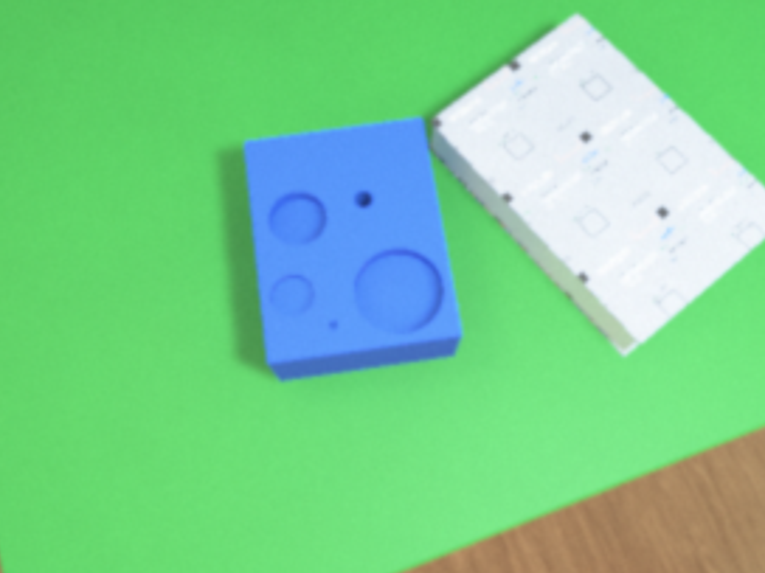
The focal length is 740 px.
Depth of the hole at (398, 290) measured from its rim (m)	0.01
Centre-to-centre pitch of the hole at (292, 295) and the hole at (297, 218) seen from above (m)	0.05
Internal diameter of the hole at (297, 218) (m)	0.04
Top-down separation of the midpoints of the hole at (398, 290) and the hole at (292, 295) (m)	0.06
